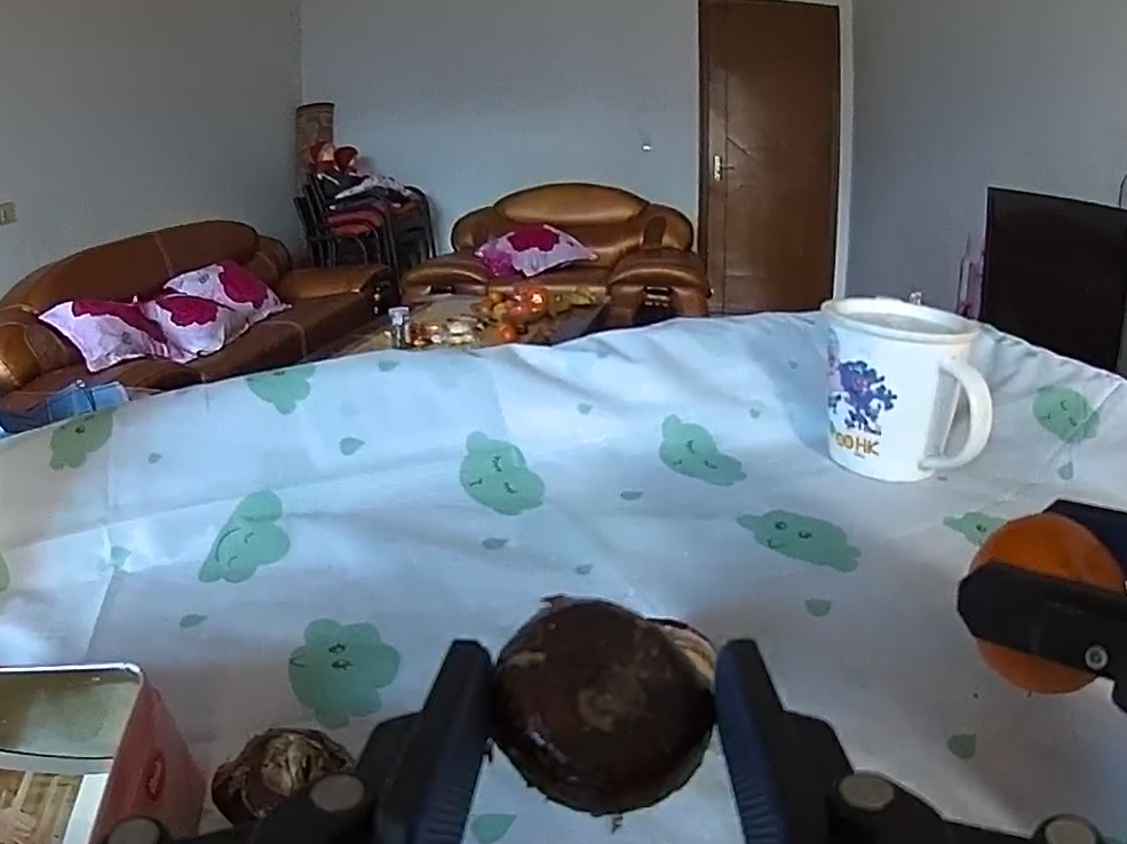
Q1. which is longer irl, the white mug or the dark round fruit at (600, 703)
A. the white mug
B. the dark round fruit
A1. A. the white mug

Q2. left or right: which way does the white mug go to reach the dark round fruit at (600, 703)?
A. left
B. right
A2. A. left

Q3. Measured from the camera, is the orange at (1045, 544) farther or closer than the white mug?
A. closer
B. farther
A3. A. closer

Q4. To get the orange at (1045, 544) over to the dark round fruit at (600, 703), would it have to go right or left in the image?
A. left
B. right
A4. A. left

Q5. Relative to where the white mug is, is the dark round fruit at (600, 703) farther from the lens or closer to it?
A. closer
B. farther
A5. A. closer

